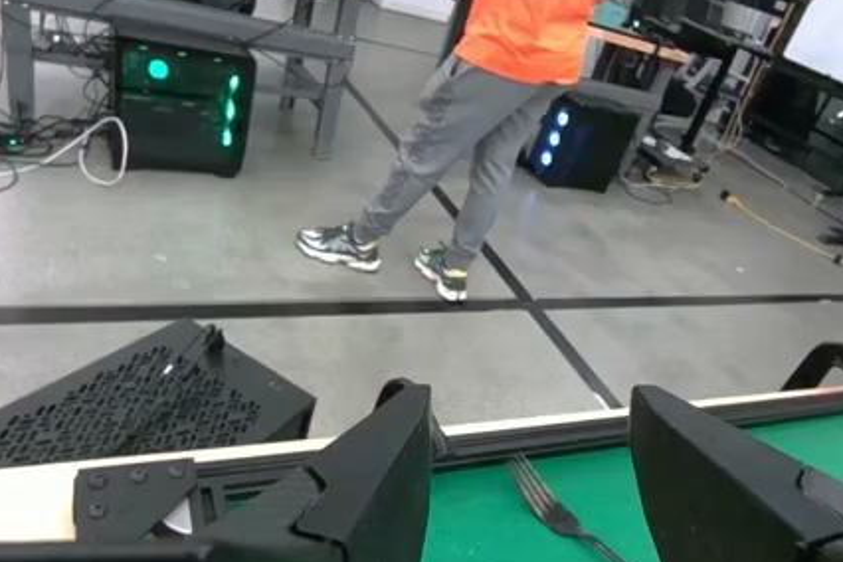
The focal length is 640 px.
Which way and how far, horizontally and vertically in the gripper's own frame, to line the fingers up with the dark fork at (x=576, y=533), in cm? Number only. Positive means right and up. 6, -25
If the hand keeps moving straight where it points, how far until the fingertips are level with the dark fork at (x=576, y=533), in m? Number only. 0.27
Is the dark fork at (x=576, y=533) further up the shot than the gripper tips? no
